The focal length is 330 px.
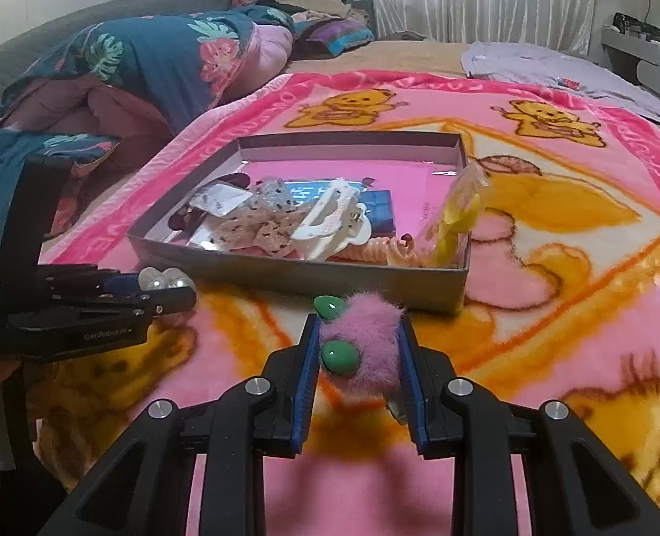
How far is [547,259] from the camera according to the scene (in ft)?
0.721

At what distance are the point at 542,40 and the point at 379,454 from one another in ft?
9.712

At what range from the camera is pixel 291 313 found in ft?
0.740

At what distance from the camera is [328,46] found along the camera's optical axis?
1.084m

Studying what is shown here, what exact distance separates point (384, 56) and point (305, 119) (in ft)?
2.428

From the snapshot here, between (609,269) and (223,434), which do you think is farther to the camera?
(609,269)

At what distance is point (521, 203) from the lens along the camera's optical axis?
0.277 meters

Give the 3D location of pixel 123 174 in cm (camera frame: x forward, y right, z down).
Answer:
(56.6, -44.4, -18.7)

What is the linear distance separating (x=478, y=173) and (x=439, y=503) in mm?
192

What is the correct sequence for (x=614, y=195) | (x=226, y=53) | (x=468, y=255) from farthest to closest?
(x=226, y=53), (x=614, y=195), (x=468, y=255)

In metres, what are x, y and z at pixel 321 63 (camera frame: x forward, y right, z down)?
(1.064, -0.049, -0.780)

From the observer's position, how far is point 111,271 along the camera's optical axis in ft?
0.705

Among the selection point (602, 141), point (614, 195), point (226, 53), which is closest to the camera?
point (614, 195)

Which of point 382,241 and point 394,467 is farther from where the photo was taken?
point 382,241

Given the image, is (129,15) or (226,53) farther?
(129,15)

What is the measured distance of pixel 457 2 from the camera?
173.1 cm

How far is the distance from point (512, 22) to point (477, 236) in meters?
2.697

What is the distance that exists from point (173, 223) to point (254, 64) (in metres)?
0.627

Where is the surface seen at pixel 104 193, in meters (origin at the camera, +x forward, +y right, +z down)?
(0.511, -0.445, -0.135)

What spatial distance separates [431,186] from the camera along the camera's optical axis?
0.315 metres

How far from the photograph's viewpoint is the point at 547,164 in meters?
0.323

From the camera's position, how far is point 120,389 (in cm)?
18.8

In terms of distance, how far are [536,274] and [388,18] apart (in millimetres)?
2754
